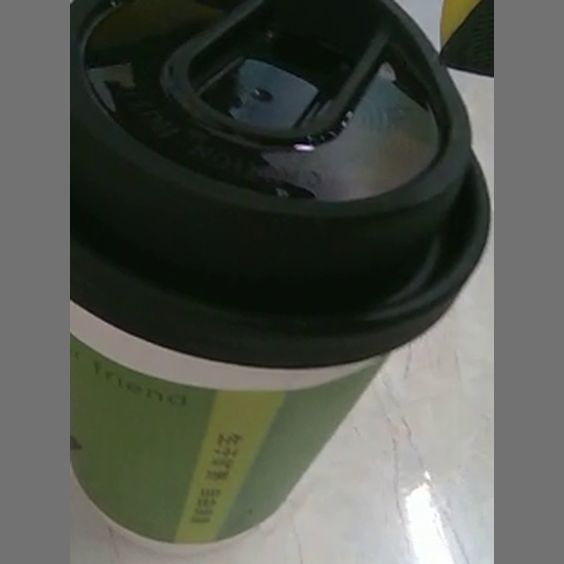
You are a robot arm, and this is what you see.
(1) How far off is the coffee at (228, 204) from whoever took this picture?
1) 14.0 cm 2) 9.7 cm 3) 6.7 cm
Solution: 2) 9.7 cm
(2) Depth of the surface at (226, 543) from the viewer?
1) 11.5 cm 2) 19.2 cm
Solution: 2) 19.2 cm
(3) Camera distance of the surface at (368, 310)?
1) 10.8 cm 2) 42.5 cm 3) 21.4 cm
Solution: 1) 10.8 cm
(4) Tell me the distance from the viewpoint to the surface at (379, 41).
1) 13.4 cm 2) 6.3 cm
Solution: 1) 13.4 cm
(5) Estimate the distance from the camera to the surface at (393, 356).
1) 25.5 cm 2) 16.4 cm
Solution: 1) 25.5 cm
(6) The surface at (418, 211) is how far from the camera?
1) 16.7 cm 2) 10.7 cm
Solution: 2) 10.7 cm
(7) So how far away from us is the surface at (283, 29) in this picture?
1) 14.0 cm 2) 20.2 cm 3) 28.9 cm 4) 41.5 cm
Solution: 1) 14.0 cm
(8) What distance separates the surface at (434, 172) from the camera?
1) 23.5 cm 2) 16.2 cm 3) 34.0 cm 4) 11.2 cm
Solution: 4) 11.2 cm
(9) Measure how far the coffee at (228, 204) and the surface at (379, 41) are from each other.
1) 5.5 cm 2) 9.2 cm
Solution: 1) 5.5 cm
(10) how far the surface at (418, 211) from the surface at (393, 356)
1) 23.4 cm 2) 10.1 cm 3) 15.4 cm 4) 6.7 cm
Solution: 3) 15.4 cm
